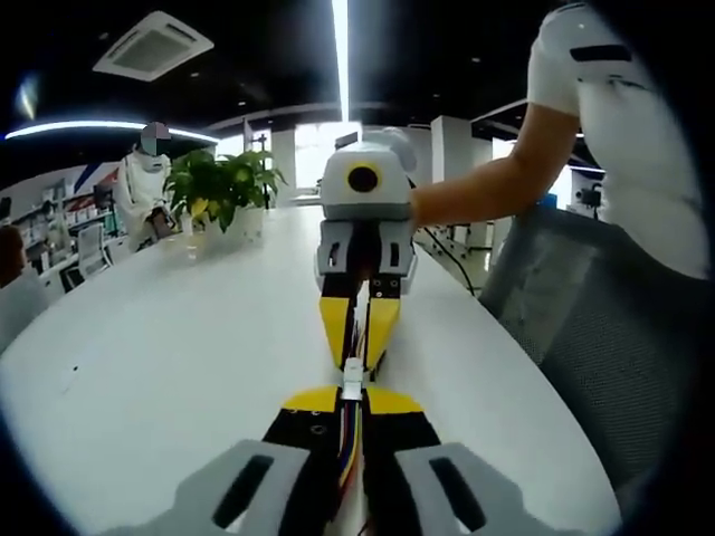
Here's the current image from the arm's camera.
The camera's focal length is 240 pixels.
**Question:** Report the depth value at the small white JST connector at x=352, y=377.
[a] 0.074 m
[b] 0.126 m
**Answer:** b

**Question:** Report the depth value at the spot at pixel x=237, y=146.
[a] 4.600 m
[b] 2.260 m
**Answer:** a

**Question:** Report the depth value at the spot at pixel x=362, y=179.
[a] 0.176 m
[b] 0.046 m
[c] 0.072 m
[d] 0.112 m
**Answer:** a

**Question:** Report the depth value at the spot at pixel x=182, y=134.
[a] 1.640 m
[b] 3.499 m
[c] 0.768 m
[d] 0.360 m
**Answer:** b

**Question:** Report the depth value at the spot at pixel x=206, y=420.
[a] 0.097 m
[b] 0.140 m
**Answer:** b

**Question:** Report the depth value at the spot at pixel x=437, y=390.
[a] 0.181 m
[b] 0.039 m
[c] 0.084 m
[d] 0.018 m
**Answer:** a

